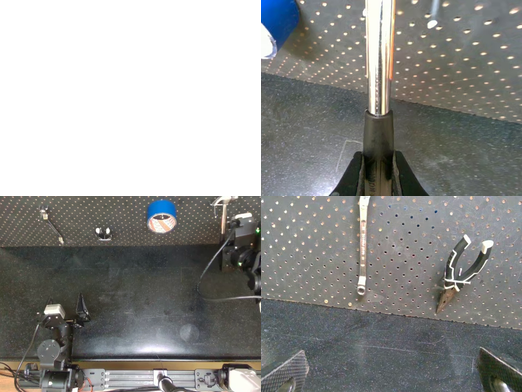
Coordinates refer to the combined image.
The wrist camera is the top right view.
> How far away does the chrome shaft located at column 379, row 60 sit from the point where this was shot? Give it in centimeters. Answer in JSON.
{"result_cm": 6.8}
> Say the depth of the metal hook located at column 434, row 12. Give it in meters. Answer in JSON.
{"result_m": 0.159}
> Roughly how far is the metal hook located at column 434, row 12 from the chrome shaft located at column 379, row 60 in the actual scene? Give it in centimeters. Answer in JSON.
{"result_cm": 11.6}
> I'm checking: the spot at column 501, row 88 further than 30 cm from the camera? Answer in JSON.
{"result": false}
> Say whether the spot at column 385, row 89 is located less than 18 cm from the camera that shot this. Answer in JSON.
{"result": true}
